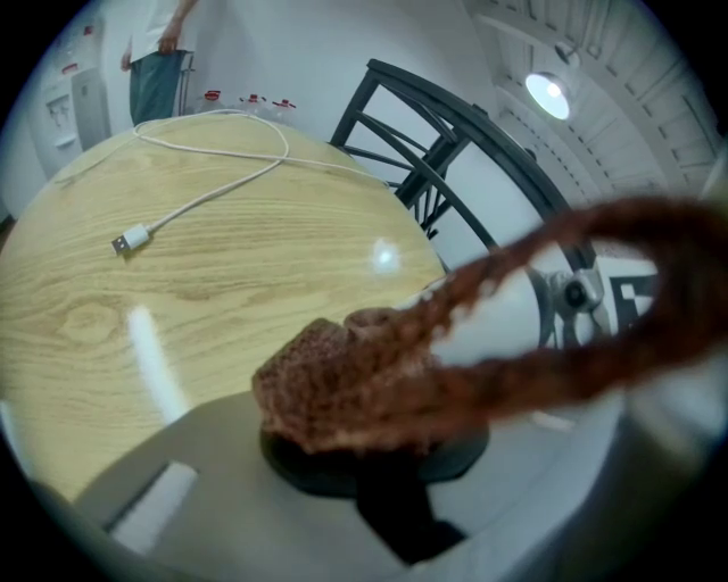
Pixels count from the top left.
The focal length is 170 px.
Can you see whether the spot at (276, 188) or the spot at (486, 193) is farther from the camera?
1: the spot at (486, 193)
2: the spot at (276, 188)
1

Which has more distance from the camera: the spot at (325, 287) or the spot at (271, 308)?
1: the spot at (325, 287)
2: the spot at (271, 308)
1

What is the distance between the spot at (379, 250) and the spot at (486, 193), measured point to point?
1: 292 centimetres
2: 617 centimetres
1

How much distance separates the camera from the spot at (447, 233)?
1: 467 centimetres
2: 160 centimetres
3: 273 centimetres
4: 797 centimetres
3

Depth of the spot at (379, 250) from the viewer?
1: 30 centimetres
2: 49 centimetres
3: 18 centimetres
3

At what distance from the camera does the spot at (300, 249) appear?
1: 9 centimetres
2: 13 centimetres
2

